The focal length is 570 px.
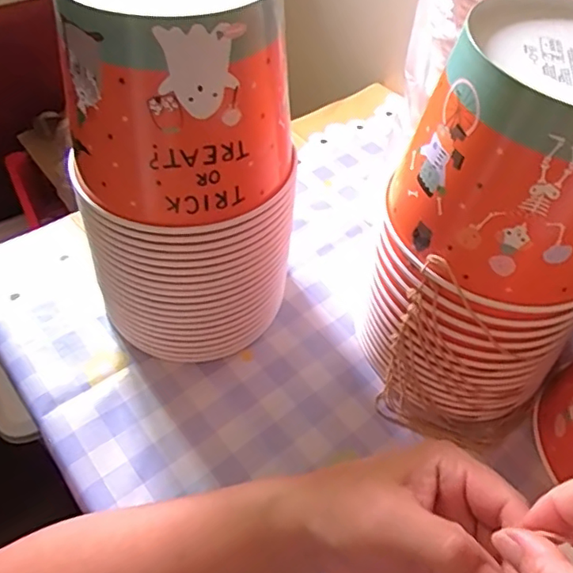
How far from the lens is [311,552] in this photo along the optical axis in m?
0.289

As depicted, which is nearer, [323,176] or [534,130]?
[534,130]

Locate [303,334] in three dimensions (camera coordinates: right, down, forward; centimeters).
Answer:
(1.5, 4.1, 50.3)

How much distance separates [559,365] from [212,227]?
307 mm

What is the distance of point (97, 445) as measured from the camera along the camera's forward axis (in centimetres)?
42.9

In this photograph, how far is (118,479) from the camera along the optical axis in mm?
416

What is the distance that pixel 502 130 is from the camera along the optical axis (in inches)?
12.42

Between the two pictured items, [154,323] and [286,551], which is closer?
[286,551]

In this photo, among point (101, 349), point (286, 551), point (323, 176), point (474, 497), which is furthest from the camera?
point (323, 176)

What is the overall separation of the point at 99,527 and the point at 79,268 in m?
0.256

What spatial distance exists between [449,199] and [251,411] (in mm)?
227

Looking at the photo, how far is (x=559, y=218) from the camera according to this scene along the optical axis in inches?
12.17

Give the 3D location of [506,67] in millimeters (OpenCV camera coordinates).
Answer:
(121, -120, 302)

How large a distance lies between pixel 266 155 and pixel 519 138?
154 millimetres

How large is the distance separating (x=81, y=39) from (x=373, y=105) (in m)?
0.525

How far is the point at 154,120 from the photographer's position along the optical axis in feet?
1.035

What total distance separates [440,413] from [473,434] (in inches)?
1.19

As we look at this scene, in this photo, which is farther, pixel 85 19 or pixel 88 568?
pixel 88 568

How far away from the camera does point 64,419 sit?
0.441 metres

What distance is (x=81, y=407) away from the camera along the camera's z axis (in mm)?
448

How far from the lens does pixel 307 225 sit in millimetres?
596

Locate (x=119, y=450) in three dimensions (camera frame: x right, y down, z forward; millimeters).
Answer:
(-121, 118, 428)

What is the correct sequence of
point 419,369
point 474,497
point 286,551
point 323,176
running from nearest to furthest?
point 474,497, point 286,551, point 419,369, point 323,176
